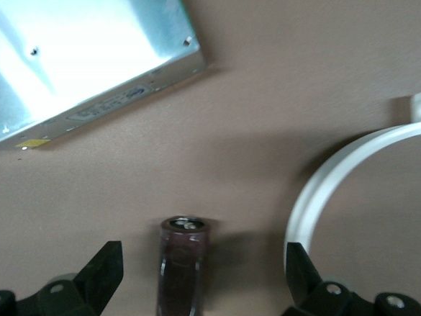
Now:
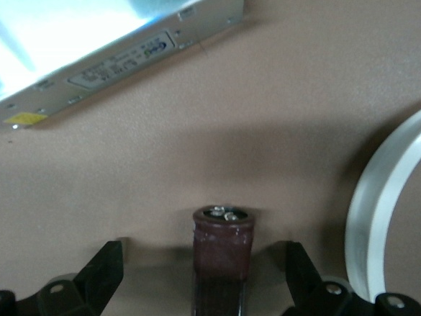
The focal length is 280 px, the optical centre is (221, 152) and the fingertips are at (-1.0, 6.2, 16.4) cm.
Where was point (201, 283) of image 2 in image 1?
[166, 276]
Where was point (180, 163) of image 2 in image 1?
[155, 181]
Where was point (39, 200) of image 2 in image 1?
[41, 207]
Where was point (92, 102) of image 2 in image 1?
[86, 129]
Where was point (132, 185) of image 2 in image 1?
[116, 197]
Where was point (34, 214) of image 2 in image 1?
[37, 218]
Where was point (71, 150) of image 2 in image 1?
[68, 168]
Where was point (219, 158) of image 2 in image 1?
[188, 176]
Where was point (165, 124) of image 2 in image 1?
[144, 149]
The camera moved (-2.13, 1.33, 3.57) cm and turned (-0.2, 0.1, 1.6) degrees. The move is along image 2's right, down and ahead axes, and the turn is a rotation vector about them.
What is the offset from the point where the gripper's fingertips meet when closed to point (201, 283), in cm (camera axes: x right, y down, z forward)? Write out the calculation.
In image 1: (166, 276)
Lens distortion: small
Corrected for the turn = (166, 276) rotated by (0.2, -0.1, -1.6) degrees = (169, 276)
Parallax in x = 169 − 201 = -32 px
Pixels from centre = 169 − 221 = -52 px
Depth = (focal length × move right − pixels from centre × move ahead) / parallax = (280 × (-2.13) − (-52) × 3.57) / (-32) = (-596.4 − (-185.64)) / (-32) = -410.76 / (-32) = 12.8 cm
Right of the camera = (x − centre x) × depth / focal length = (201 − 221) × 12.8 / 280 = -0.9 cm
Down from the camera = (y − centre y) × depth / focal length = (283 − 152) × 12.8 / 280 = 6.0 cm
From the fingertips = (right, down, depth) − fingertips = (-0.9, 6.0, 12.8) − (-1.0, 6.2, 16.4) = (0.1, -0.2, -3.6) cm
Would closing now pinch that exact spot? maybe
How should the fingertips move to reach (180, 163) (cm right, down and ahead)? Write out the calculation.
In image 1: (155, 181)
Lens distortion: small
Corrected for the turn = (155, 181) rotated by (0.2, -0.1, -1.6) degrees = (155, 182)
Parallax in x = 155 − 180 = -25 px
Pixels from centre = 155 − 221 = -66 px
Depth = (focal length × move right − pixels from centre × move ahead) / parallax = (280 × (-2.13) − (-66) × 3.57) / (-25) = (-596.4 − (-235.62)) / (-25) = -360.78 / (-25) = 14.4 cm
Right of the camera = (x − centre x) × depth / focal length = (180 − 221) × 14.4 / 280 = -2.1 cm
Down from the camera = (y − centre y) × depth / focal length = (163 − 152) × 14.4 / 280 = 0.6 cm
From the fingertips = (right, down, depth) − fingertips = (-2.1, 0.6, 14.4) − (-1.0, 6.2, 16.4) = (-1.1, -5.6, -2.0) cm
Would closing now pinch that exact spot? no
